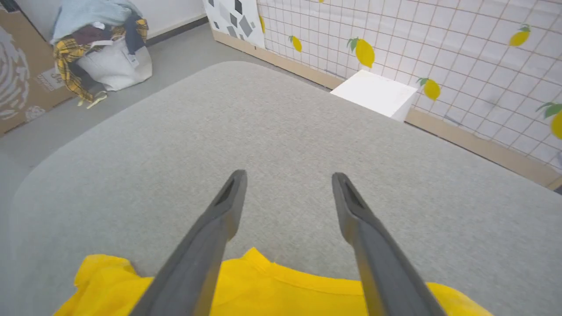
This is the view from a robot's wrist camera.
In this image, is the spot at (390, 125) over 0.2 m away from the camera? Yes
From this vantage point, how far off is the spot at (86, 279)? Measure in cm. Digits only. 19.5
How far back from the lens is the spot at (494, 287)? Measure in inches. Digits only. 6.6
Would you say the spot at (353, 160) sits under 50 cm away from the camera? Yes
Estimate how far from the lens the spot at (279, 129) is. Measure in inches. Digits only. 12.6
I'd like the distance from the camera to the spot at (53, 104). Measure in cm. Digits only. 119.4
